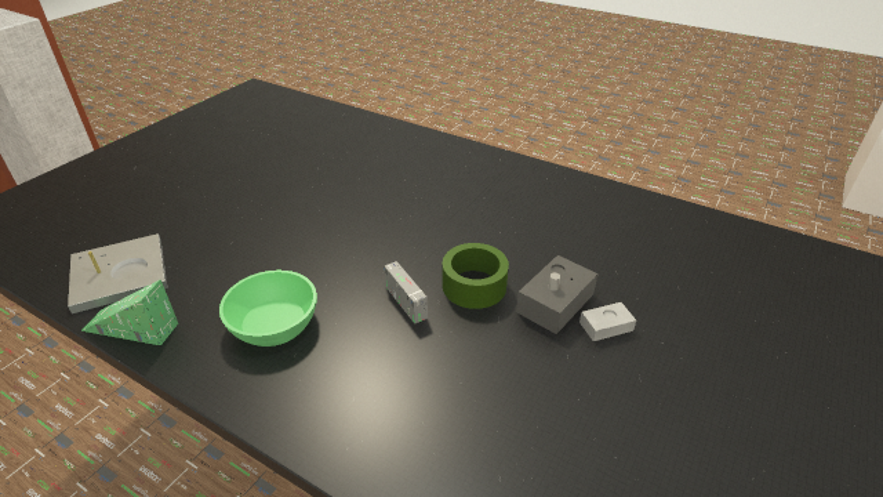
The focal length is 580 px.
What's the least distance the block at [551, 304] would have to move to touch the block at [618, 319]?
1.3 cm

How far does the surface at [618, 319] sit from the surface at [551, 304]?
10.2 cm

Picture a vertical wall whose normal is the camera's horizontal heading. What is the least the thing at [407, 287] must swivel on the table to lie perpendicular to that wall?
31°

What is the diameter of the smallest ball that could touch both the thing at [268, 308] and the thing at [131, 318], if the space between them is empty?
7.3 cm

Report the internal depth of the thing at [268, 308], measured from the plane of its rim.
4.1 cm

